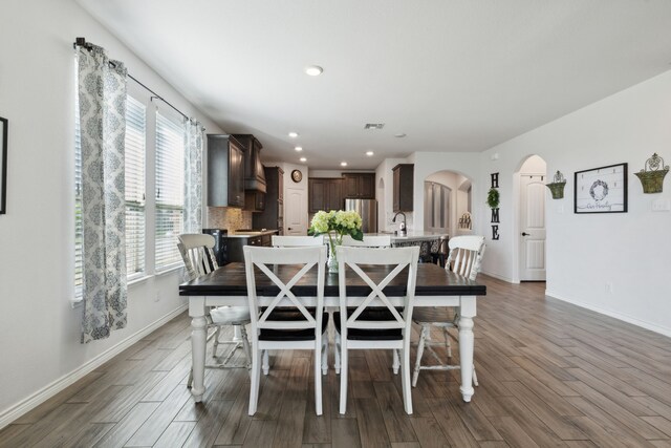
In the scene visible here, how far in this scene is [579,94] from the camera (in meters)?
3.80

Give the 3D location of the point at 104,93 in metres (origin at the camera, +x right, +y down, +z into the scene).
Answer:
(-1.76, -0.99, 2.43)

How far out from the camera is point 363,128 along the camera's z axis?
5195 mm

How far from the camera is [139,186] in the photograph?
3.14 meters

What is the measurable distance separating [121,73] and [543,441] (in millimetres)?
3762

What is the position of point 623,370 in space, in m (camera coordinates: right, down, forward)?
(2.24, 1.14, 2.49)

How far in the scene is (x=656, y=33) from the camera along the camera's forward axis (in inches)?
99.4

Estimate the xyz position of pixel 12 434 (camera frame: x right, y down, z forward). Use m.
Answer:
(-1.74, 1.13, 1.72)

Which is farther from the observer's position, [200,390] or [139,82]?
[139,82]

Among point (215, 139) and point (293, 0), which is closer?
point (293, 0)

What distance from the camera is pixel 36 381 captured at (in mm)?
1991

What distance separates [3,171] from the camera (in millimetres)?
1779

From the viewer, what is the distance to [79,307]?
7.70ft

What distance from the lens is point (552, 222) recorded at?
492 centimetres

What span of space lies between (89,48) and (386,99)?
2.90 m

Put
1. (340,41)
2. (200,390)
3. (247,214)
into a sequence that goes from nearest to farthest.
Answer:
1. (200,390)
2. (340,41)
3. (247,214)

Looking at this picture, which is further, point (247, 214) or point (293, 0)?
point (247, 214)

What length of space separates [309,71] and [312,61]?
0.18 metres

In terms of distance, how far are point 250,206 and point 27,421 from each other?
4.78 m

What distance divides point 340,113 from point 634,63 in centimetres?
313

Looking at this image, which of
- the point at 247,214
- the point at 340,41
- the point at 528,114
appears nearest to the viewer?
the point at 340,41

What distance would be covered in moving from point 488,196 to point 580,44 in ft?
13.6

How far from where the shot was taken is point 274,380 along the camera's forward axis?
2350 millimetres
